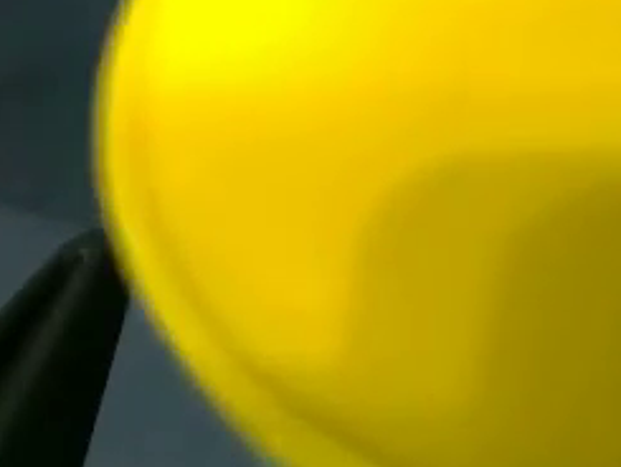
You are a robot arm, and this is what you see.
distance from camera to point (6, 49)	0.390 meters
point (6, 239) z distance from camera	0.322 meters
point (74, 100) or point (122, 425) farther away	point (74, 100)
d(point (74, 100), point (122, 425))	0.157 meters
